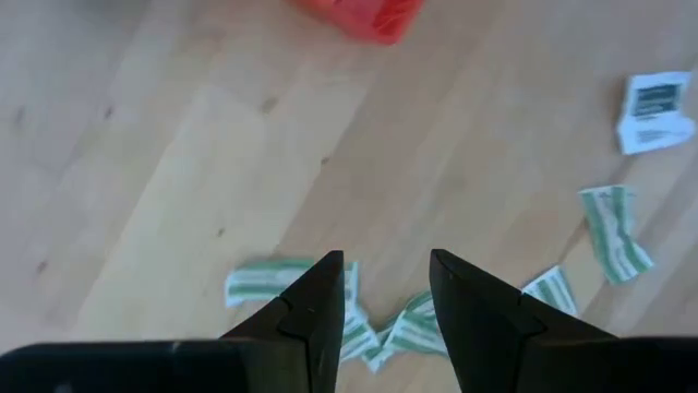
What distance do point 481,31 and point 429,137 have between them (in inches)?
3.04

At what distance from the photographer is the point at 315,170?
9.31 inches

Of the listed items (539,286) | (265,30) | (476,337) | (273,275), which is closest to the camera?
(476,337)

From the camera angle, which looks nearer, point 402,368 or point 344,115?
point 344,115

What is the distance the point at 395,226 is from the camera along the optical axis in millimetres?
248

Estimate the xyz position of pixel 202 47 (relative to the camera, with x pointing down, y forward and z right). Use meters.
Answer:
(-0.094, 0.217, -0.093)

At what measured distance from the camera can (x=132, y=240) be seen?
232 mm

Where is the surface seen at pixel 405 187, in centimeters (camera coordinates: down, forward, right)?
(-0.9, 24.5, 3.7)

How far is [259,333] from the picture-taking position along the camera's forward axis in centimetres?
6.0

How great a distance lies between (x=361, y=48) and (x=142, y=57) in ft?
0.445

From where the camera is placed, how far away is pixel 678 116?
253 mm

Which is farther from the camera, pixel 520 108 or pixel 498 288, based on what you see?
pixel 520 108

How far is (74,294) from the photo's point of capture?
0.765 ft

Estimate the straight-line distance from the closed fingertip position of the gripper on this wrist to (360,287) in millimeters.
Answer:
150

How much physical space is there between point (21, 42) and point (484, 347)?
0.288 metres

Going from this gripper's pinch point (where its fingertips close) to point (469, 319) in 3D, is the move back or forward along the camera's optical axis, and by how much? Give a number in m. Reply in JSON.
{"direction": "back", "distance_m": 0.033}

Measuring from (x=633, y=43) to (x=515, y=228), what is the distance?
152 millimetres

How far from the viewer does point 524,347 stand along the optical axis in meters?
0.056

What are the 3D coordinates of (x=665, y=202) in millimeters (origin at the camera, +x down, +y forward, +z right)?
(2, 266, 240)

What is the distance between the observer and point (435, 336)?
25.5cm

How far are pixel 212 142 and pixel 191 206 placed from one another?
45mm

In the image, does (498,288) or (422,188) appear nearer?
(498,288)

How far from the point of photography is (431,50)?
0.232 meters

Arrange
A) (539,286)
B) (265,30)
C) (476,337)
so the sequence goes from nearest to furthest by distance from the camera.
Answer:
1. (476,337)
2. (265,30)
3. (539,286)

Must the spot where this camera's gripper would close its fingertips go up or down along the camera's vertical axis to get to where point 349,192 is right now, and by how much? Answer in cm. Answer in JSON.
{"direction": "up", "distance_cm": 2.4}

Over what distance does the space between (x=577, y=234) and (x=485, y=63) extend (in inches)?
5.68

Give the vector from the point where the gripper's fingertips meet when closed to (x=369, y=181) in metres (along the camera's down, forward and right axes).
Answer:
(-0.031, 0.132, 0.002)
